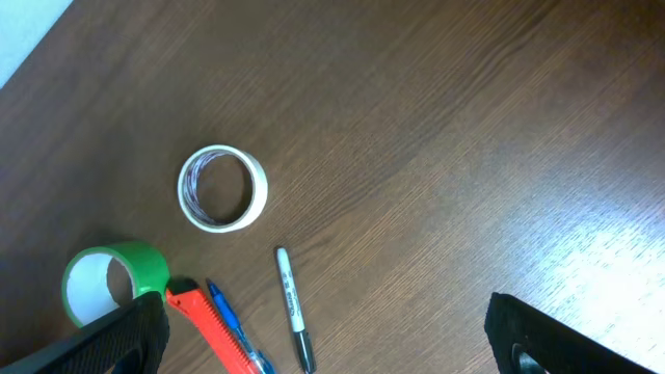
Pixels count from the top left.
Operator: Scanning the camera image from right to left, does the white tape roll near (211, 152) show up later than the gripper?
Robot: Yes.
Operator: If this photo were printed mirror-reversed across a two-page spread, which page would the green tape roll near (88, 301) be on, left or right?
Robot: Right.
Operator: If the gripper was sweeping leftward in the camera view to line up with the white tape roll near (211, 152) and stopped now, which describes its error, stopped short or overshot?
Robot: Stopped short.
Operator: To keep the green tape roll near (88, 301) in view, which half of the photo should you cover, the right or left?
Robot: Right.
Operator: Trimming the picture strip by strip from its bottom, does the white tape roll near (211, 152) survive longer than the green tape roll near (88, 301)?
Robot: Yes.
